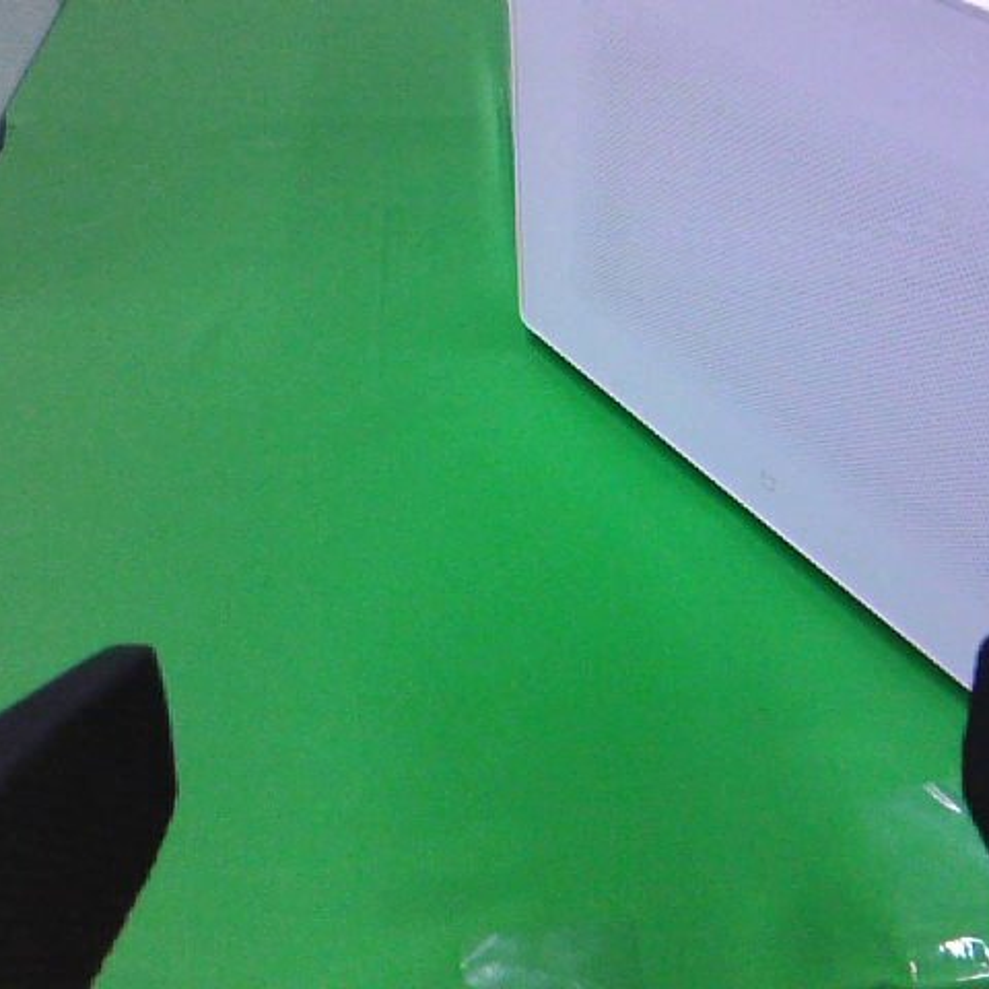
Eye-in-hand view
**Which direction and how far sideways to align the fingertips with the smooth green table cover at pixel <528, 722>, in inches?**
0.6 in to the left

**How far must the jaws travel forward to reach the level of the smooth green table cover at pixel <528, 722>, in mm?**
234 mm

